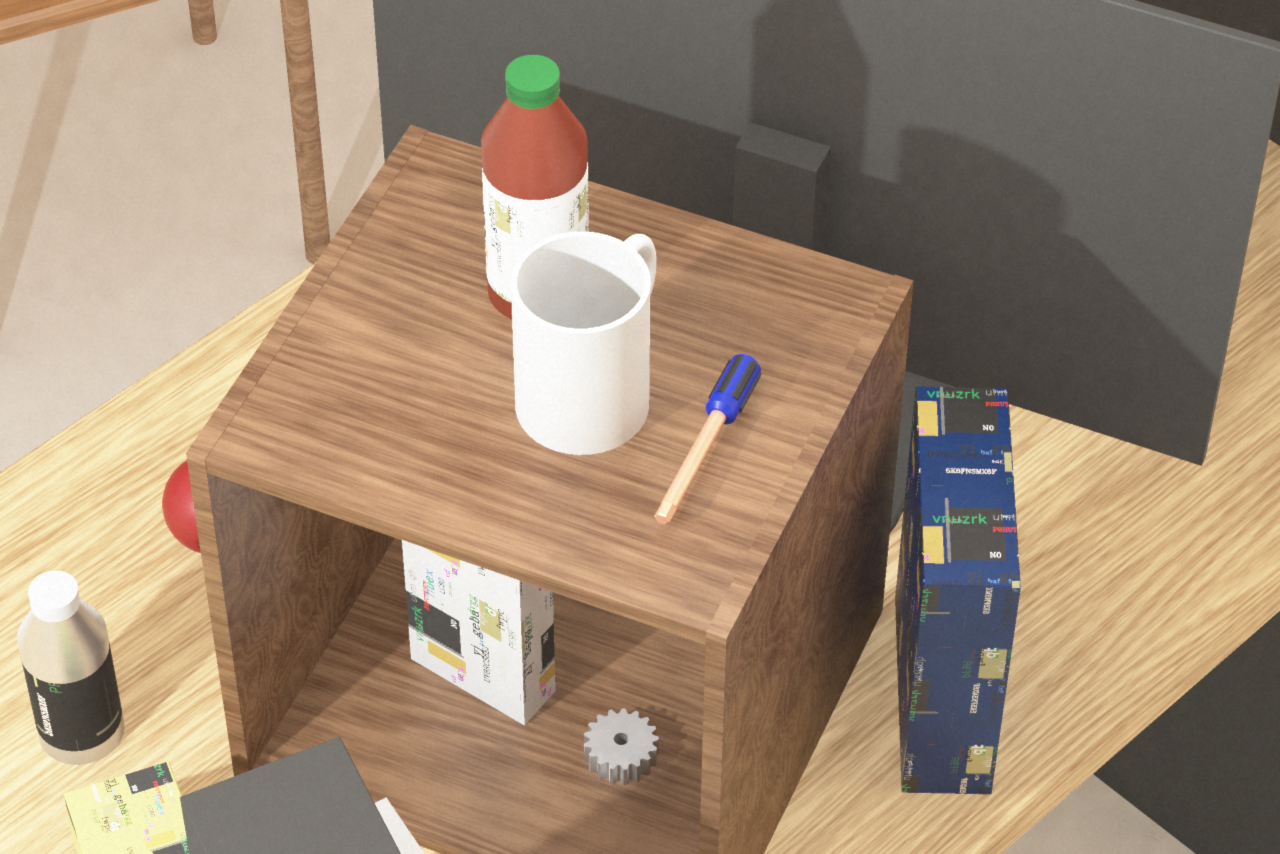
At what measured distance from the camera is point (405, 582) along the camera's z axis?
217.0 cm

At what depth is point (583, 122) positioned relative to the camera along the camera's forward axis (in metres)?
2.246

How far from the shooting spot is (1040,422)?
2384mm

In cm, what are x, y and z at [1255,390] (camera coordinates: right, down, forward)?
(43.3, -2.6, 240.5)

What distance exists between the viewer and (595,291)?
1.948m

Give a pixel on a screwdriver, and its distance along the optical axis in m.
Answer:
(719, 413), 1.945 m

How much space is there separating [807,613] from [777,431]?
5.56 inches

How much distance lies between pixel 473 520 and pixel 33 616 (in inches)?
13.77

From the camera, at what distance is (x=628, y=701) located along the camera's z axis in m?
2.210

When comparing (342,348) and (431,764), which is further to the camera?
(431,764)

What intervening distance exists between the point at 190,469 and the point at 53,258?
5.906 ft

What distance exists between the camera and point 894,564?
2.301 meters

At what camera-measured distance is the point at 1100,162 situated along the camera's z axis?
81.86 inches

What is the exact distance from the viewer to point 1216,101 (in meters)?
2.006

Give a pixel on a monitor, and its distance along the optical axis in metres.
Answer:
[922,166], 2.145 metres

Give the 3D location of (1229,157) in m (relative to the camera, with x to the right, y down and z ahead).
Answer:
(0.351, -0.160, 2.033)

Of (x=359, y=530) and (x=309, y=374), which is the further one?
(x=359, y=530)

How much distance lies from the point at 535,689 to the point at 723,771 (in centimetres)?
25.6

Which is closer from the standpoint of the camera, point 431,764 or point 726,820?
point 726,820
